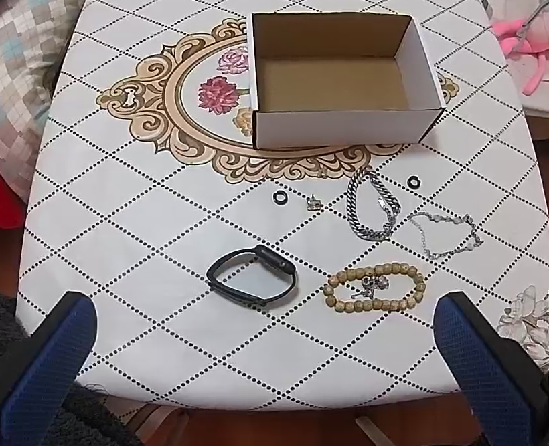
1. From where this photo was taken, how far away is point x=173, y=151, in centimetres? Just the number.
39.3
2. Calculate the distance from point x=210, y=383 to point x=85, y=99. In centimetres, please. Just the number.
32.1
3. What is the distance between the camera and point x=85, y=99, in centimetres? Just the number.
40.3
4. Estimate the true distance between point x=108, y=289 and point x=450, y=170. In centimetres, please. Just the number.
36.0
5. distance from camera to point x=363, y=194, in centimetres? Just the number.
39.0
